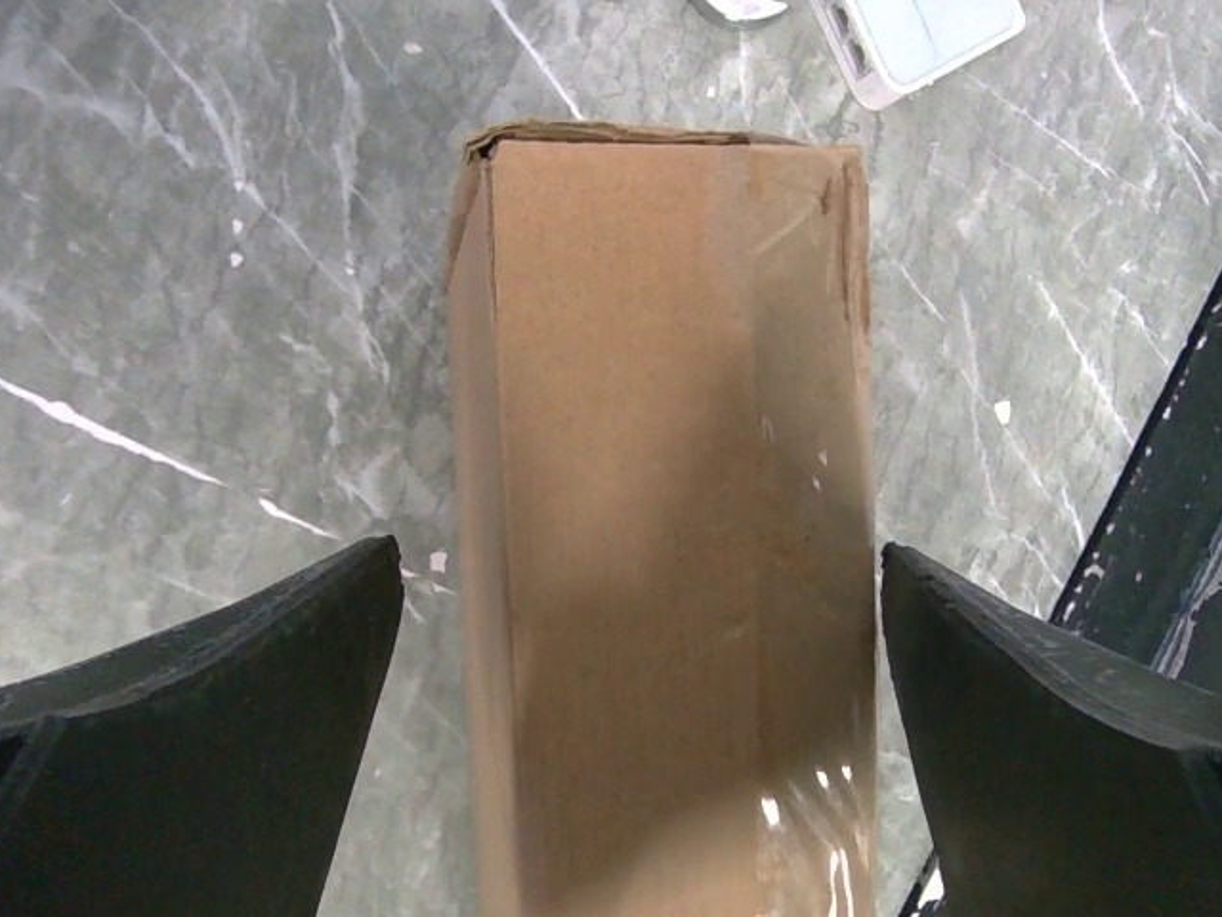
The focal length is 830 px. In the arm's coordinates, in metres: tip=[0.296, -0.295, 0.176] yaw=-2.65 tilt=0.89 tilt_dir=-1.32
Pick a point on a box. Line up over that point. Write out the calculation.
Box: pixel (659, 300)
Going straight down, the gripper lands at: (638, 560)
Gap right in the picture ≈ -0.003 m
Gap up in the picture ≈ 0.043 m
Picture right, in the arm's axes = (cos(yaw), sin(yaw)) = (cos(-2.65), sin(-2.65)) = (-0.882, -0.472)
Picture up, in the arm's axes = (-sin(yaw), cos(yaw)) = (0.472, -0.882)
Move = gap right · picture right + gap up · picture up = -0.003 · (-0.882, -0.472) + 0.043 · (0.472, -0.882) = (0.023, -0.037) m
New position = tip + move = (0.296, -0.295) + (0.023, -0.037) = (0.319, -0.332) m
Distance to move = √(0.023² + (-0.037)²) = 0.044 m
Lined up already (within 0.02 m)? 0.044 ≥ 0.02, so no
